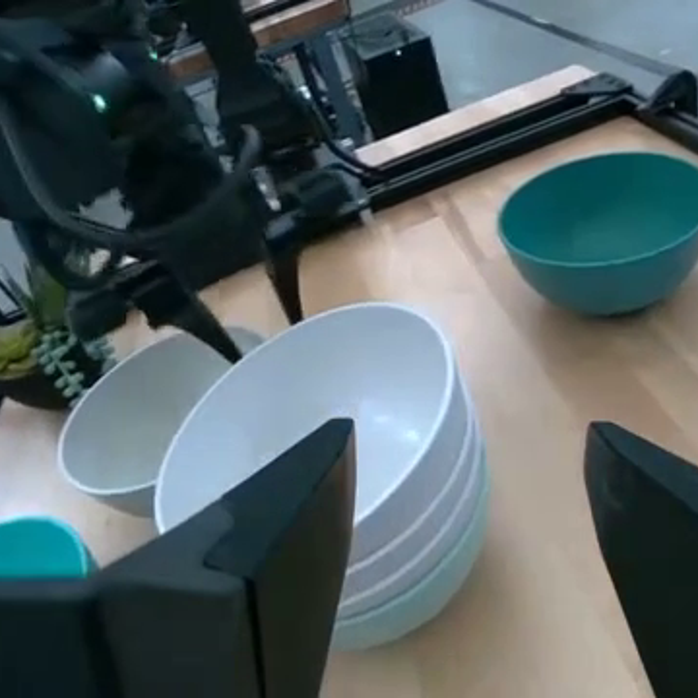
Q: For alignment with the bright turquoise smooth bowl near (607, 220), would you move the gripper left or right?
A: right
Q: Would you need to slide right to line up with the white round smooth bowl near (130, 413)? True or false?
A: false
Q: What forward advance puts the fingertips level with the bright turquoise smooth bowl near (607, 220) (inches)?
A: 16.5in
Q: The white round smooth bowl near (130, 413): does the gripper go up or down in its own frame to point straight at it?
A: down
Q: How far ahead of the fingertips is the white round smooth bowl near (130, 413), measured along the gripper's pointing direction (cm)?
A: 30.9cm
